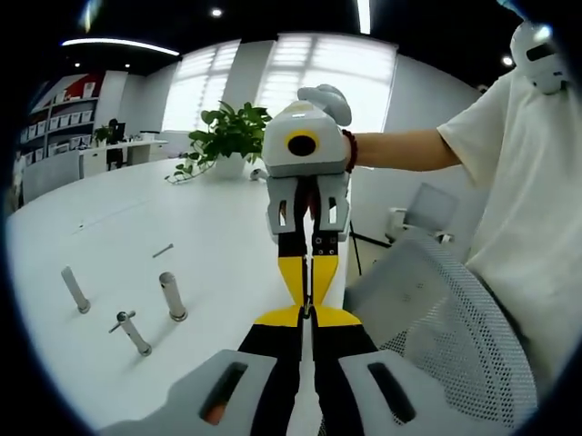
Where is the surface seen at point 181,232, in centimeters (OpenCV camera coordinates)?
(-25.8, 2.4, 34.8)

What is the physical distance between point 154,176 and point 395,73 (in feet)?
8.505

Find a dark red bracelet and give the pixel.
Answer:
[354, 152]

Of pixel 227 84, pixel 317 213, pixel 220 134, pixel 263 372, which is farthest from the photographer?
pixel 227 84

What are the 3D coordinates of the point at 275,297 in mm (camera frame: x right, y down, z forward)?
(-42, 112, 268)

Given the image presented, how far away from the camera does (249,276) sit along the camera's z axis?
295 mm

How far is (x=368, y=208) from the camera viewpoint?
2.244 meters

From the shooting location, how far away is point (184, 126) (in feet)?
8.979

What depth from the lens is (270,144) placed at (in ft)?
0.478

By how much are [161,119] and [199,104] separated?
1.252 m

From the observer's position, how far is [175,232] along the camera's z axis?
342 mm

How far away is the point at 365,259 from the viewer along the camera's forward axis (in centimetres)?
194.5

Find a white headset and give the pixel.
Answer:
[539,52]

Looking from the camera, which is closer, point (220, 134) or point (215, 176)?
point (220, 134)

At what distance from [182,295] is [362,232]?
7.630 ft

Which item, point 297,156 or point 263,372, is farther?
point 297,156

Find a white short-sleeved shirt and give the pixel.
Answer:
(509,182)

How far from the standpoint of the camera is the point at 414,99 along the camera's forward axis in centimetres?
167.3

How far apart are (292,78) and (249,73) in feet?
2.268

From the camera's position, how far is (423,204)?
72.41 inches
